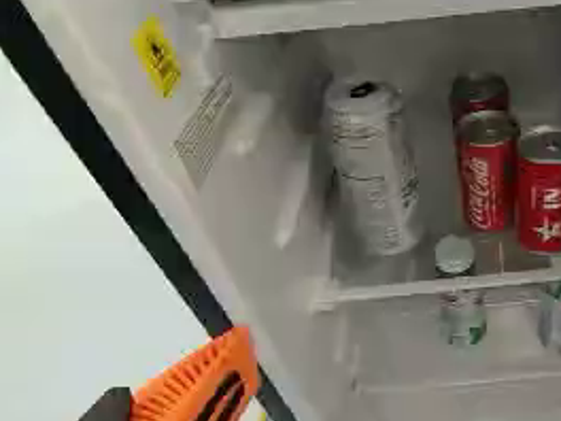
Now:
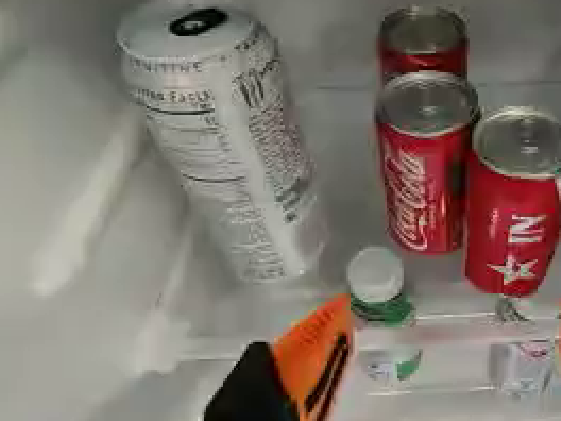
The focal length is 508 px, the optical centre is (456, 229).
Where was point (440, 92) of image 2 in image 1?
[495, 121]
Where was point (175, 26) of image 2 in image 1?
[352, 92]
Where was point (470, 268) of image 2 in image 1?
[521, 235]
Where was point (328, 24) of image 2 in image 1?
[409, 90]
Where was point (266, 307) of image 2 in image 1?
[386, 271]
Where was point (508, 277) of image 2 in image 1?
[545, 236]
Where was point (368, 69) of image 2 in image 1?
[437, 118]
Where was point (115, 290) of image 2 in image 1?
[303, 253]
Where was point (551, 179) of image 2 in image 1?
out of view
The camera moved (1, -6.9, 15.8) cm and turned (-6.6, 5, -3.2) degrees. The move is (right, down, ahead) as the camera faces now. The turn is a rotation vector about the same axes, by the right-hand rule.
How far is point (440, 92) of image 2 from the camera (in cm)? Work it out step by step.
Same point in image 1: (495, 121)
Lens distortion: small
Without the rotation = (495, 121) rotated by (6.6, -5, 3.2) degrees = (459, 60)
Disparity in y = 60 - 92 = -32 px
Pixels from centre = 60 - 229 = -169 px
Depth = (focal length * move down - pixels from centre * move ahead) / disparity = (508 * (-6.9) - (-169) * 15.8) / (-32) = (-3505.2 - (-2670.2)) / (-32) = -835 / (-32) = 26.1 cm
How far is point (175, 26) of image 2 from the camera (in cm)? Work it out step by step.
Same point in image 1: (352, 92)
Lens distortion: small
Without the rotation = (352, 92) rotated by (6.6, -5, 3.2) degrees = (310, 16)
Disparity in x = 310 - 175 = 135 px
Pixels from centre = 310 - 456 = -146 px
Depth = (focal length * move right - pixels from centre * move ahead) / disparity = (508 * 1 - (-146) * 15.8) / 135 = (508 - (-2306.8)) / 135 = 2814.8 / 135 = 20.9 cm
